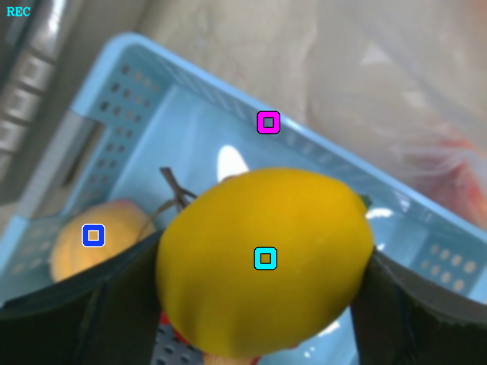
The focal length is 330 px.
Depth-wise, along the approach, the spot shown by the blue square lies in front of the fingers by 4.7 cm.
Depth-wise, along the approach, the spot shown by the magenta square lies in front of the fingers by 10.5 cm.
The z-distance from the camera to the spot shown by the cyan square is 9.8 cm.
